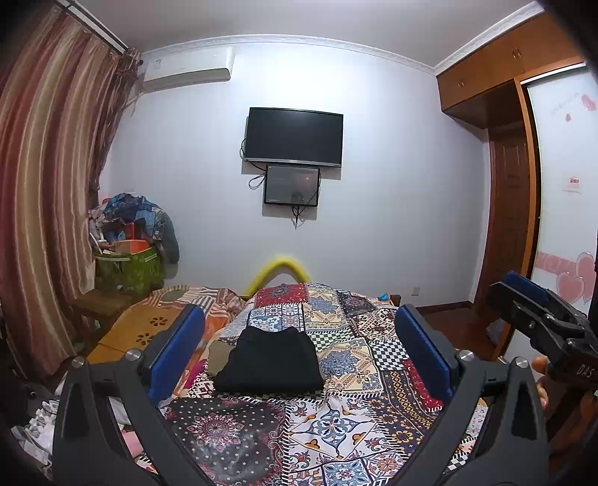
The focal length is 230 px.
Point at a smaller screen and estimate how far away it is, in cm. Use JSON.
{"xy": [291, 184], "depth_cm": 163.2}
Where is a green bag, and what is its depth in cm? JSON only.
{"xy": [129, 270], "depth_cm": 123.6}
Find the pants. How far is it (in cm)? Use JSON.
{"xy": [270, 363], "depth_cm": 51.6}
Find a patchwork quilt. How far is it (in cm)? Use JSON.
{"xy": [336, 404], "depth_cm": 41.0}
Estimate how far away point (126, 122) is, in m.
1.437
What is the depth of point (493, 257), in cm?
174.4
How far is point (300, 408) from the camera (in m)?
0.417
